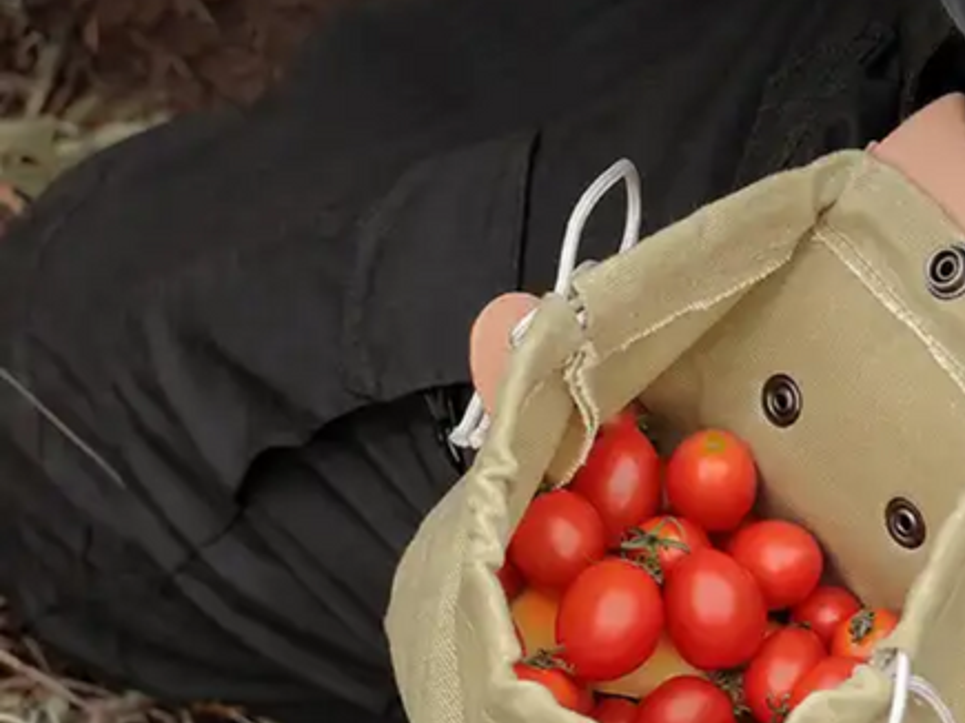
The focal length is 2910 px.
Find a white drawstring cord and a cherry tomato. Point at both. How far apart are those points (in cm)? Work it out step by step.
White drawstring cord: pixel (562, 278), depth ≈ 77.4 cm
Cherry tomato: pixel (608, 619), depth ≈ 79.0 cm
Difference in the image plane ≈ 9.2 cm
Depth difference = 79.0 - 77.4 = 1.6 cm
Total distance = √(difference in the image plane² + depth difference²) = √(9.2² + 1.6²) = 9.3 cm
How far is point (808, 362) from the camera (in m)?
0.811
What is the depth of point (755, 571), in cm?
82.9
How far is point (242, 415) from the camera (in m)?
0.941
